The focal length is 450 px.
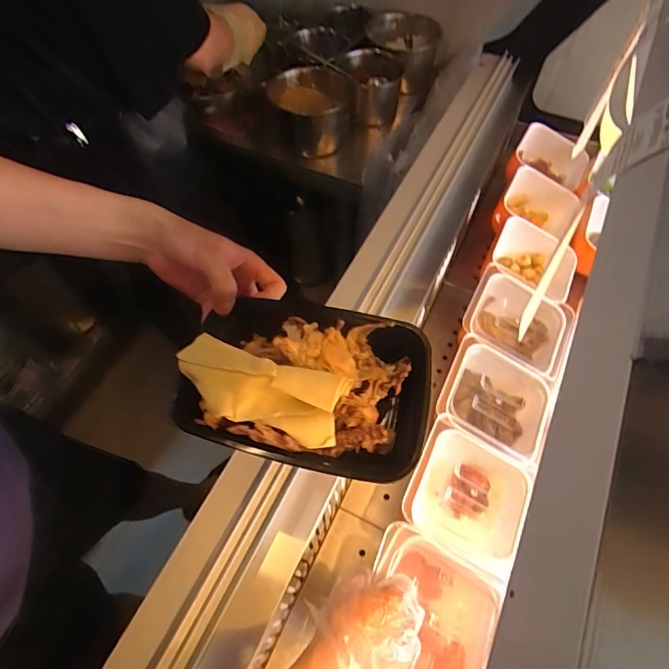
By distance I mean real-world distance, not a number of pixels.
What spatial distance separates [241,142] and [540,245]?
722mm

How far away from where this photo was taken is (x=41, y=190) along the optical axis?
398 millimetres

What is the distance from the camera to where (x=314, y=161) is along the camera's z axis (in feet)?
3.47

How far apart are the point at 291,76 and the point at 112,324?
84.9cm

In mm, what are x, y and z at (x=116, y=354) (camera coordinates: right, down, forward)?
(-663, 61, 1381)

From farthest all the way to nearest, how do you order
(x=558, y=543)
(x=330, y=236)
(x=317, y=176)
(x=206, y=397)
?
(x=330, y=236)
(x=317, y=176)
(x=206, y=397)
(x=558, y=543)

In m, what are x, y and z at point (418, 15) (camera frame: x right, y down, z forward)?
(0.255, -0.965, 1.373)

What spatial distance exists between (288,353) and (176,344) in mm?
1104

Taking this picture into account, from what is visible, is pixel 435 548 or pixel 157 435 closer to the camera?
pixel 435 548

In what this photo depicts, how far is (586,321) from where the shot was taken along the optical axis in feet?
1.01

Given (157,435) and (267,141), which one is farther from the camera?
(157,435)

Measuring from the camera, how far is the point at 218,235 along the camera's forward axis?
0.44 metres

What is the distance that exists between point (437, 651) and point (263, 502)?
0.28m

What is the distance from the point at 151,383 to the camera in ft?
4.66

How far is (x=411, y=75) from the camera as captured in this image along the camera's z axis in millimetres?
1218

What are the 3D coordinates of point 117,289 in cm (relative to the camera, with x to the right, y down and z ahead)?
(-62.2, -12.9, 130.0)

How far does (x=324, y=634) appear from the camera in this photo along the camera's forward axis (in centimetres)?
40.6

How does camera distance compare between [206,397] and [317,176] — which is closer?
[206,397]

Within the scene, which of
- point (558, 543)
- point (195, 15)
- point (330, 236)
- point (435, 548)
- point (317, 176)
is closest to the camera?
point (558, 543)

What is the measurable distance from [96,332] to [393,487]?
1299 mm

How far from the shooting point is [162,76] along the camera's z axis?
70.6 centimetres

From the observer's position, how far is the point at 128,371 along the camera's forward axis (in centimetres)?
139.6

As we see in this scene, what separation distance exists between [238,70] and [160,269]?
3.067ft
